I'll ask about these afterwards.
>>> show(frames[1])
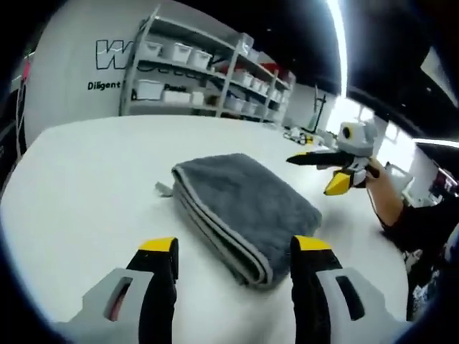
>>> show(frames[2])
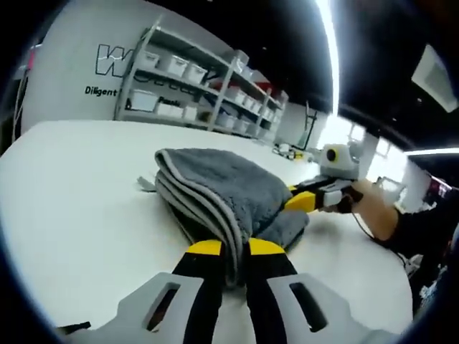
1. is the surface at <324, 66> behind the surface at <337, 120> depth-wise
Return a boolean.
False
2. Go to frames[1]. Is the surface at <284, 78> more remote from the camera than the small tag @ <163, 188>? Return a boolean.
True
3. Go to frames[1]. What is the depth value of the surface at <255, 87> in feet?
Approximately 9.2 feet.
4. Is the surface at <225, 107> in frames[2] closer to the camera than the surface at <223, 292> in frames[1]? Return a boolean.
False
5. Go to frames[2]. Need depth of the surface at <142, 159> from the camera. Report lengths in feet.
Approximately 1.0 feet.
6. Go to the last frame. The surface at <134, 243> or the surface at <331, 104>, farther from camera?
The surface at <331, 104>.
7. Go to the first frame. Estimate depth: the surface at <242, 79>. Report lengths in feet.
Approximately 8.2 feet.
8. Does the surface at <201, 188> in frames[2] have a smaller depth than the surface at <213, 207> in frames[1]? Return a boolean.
True
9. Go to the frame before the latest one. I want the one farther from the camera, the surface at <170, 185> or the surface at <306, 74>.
The surface at <306, 74>.
